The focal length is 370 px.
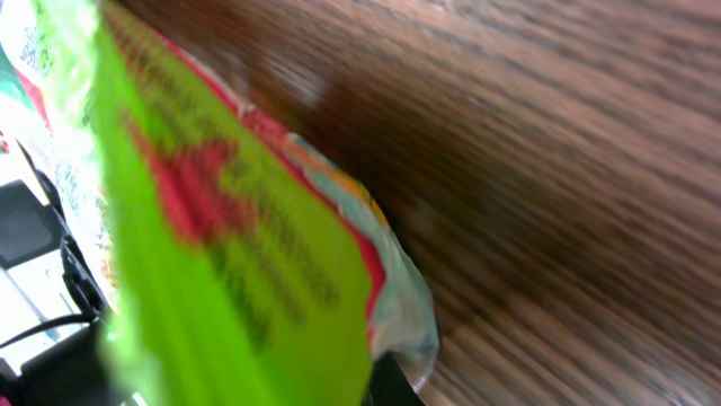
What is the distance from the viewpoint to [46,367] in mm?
230

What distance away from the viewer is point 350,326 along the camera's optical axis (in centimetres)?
7.0

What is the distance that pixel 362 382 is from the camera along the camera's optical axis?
0.064 m

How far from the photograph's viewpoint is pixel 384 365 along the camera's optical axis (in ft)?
0.222

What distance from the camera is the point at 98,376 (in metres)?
0.233

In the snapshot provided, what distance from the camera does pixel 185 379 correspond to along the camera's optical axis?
59 mm

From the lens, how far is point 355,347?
0.068 m

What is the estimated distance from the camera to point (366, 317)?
7.4 centimetres

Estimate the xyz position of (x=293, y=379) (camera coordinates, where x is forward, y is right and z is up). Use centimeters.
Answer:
(5.9, -1.0, -2.9)

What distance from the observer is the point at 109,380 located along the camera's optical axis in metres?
0.234
